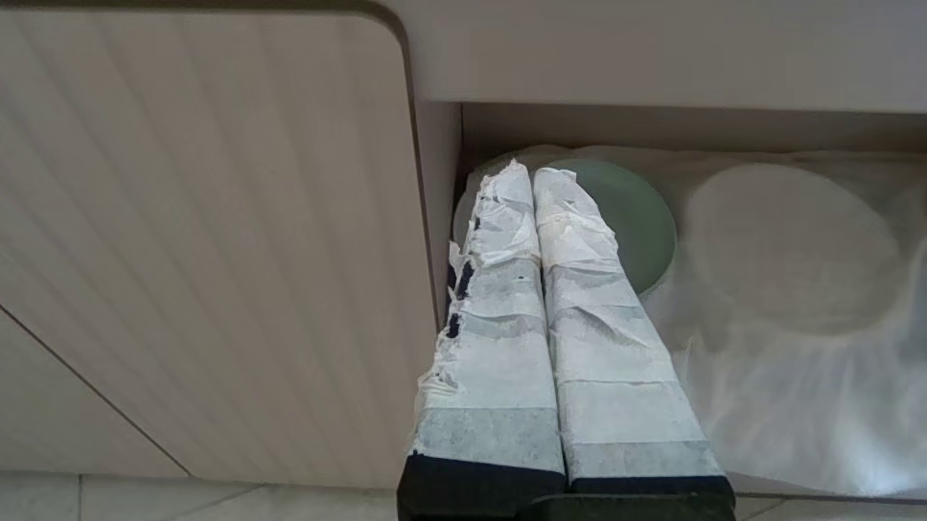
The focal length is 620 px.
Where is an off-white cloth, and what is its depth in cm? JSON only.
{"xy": [823, 353], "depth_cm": 61.3}
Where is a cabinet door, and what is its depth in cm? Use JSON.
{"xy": [134, 238], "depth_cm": 45.2}
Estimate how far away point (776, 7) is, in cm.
29.3
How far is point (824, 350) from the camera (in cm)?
61.2
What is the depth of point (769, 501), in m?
0.949
